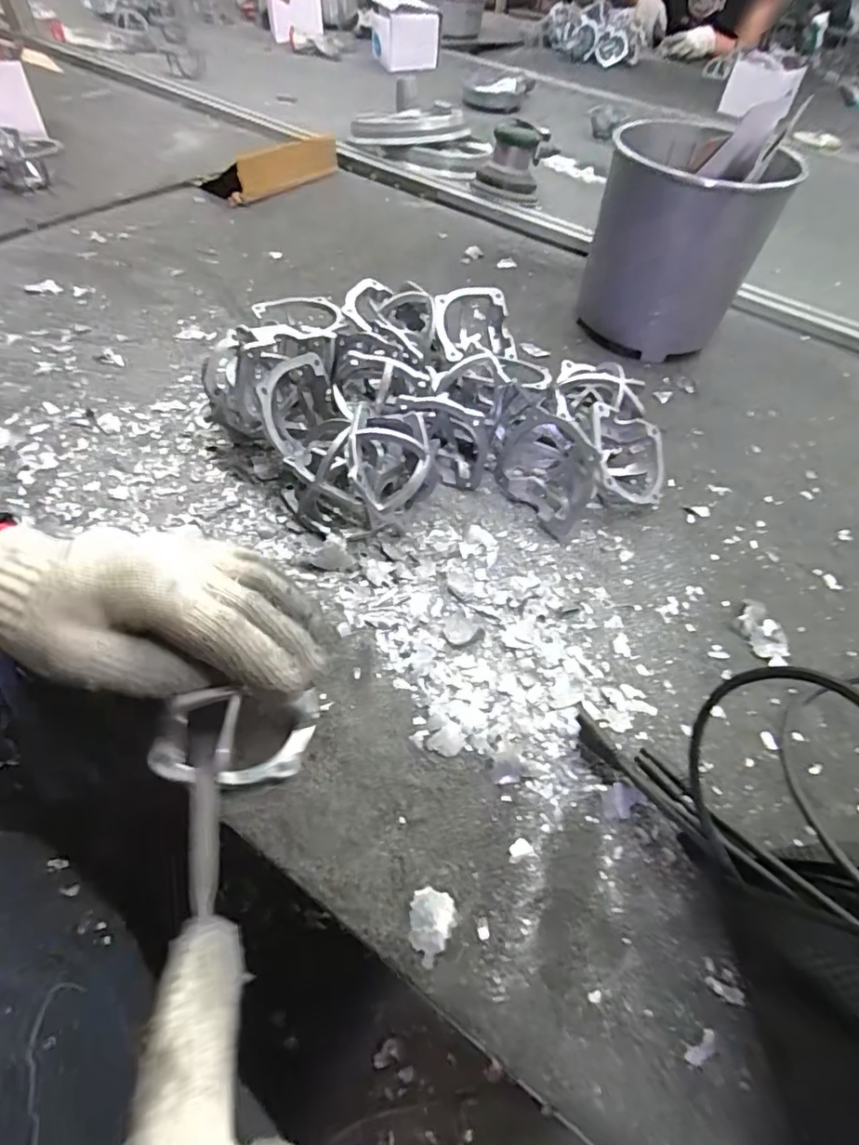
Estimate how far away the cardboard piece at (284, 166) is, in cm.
83.8
